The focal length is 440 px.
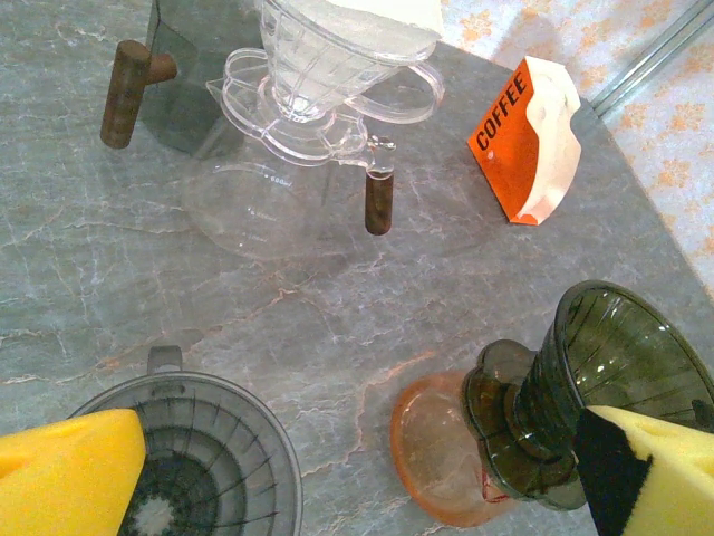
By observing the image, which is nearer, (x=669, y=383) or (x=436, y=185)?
(x=669, y=383)

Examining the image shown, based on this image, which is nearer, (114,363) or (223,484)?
(223,484)

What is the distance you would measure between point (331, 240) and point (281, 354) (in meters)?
0.116

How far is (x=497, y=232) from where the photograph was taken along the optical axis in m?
0.492

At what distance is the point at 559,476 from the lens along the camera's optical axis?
0.756 ft

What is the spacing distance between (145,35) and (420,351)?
384mm

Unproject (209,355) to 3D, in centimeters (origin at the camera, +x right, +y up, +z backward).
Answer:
(-9.3, -5.6, -28.6)

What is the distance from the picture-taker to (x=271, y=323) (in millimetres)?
317

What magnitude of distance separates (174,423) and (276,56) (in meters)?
0.187

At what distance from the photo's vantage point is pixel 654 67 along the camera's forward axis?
0.774 metres

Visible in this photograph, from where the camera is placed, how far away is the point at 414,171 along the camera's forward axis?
1.585 feet

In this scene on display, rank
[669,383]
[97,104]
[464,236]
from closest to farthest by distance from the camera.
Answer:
1. [669,383]
2. [97,104]
3. [464,236]

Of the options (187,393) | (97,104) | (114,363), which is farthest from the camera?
(97,104)

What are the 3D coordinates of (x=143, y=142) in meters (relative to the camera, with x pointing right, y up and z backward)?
(-0.166, 0.101, -0.347)

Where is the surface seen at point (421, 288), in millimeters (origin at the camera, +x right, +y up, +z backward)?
(63, -18, -399)

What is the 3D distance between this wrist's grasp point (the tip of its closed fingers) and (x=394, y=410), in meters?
0.242

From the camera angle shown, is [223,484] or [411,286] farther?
[411,286]

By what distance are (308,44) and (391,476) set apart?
26.7cm

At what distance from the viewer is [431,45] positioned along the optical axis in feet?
0.689

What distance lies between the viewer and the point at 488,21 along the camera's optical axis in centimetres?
68.0

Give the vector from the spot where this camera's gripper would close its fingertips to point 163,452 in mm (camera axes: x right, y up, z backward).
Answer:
(-93, -55, -119)

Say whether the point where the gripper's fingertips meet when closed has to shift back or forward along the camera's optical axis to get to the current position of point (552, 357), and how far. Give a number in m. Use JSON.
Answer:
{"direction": "forward", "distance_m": 0.099}

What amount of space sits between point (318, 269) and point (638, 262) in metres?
0.488

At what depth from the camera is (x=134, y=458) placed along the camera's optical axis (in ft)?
0.304

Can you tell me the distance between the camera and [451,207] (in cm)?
48.0

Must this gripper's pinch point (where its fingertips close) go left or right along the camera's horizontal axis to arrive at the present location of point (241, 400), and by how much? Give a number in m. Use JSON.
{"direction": "left", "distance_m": 0.052}

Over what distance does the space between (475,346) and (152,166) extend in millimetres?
309
